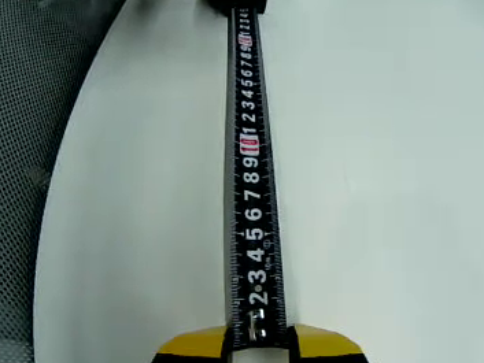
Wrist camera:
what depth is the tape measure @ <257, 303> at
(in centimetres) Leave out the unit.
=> 12.1
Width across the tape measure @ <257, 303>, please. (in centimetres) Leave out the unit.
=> 2.4
